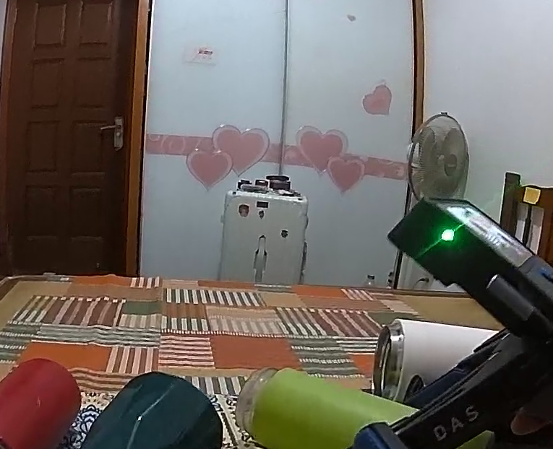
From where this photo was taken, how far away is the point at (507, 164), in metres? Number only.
1.796
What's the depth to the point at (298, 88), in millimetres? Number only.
2286
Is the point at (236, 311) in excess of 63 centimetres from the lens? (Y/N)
Y.
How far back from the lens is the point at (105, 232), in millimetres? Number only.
2681
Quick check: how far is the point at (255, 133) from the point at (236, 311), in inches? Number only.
51.0
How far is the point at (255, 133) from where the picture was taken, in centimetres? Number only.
226.4
